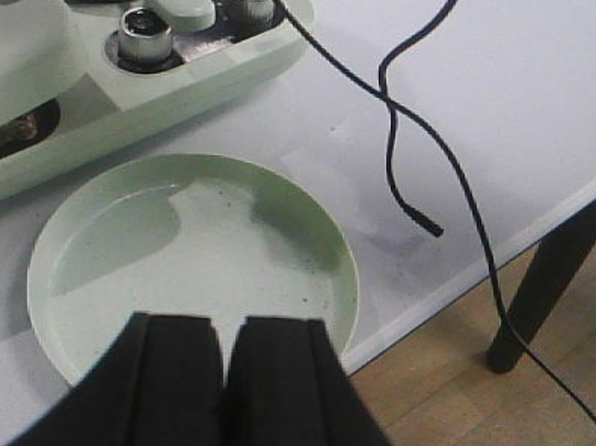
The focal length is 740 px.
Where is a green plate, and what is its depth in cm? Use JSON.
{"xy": [213, 235], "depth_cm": 45.5}
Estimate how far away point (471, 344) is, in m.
1.322
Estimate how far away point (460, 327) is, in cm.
134.3
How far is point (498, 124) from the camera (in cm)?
54.7
